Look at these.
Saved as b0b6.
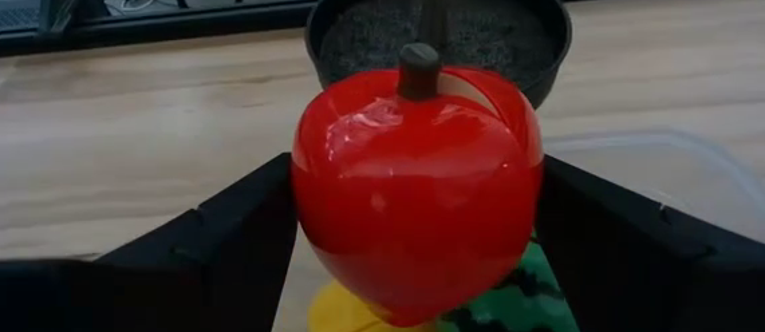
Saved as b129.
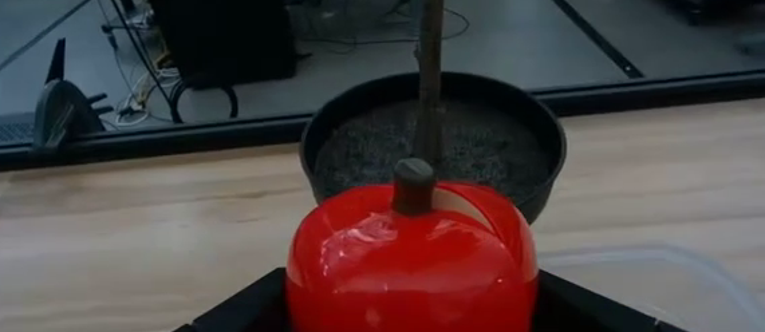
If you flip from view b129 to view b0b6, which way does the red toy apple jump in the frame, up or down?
up
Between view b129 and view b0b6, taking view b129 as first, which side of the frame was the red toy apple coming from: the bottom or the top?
the bottom
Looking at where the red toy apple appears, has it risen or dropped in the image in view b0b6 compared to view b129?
risen
